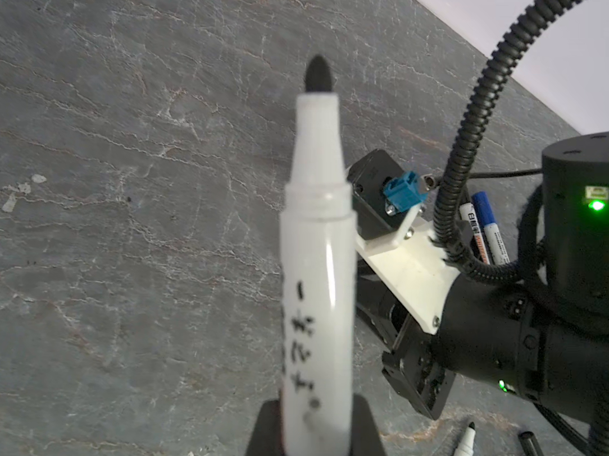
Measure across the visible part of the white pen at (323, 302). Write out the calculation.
Physical size ≈ 1.3 cm
Edges: (281, 302), (355, 302)
Apparent size = 355 − 281 = 74 px
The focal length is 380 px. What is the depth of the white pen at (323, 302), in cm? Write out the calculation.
Distance from the camera = focal length × physical size / apparent size = 380 × 1.3 / 74 = 6.7 cm
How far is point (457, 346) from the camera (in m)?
0.21
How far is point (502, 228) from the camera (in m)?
0.42
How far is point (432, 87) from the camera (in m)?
0.44
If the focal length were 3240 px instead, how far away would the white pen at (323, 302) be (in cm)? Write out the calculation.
Distance from the camera = focal length × physical size / apparent size = 3240 × 1.3 / 74 = 56.9 cm
